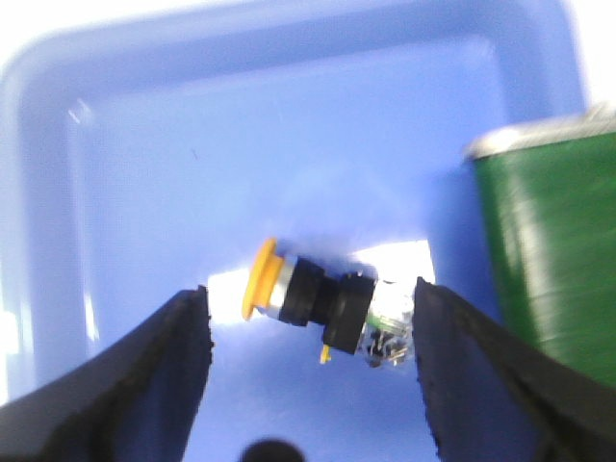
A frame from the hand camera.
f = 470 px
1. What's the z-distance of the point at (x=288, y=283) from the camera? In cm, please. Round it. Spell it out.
twenty-one centimetres
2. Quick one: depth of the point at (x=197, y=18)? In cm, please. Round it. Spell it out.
twenty-three centimetres
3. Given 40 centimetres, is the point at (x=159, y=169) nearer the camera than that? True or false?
true
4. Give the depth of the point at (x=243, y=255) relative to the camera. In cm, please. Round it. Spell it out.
twenty-five centimetres
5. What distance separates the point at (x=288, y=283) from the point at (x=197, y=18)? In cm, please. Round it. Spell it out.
fourteen centimetres
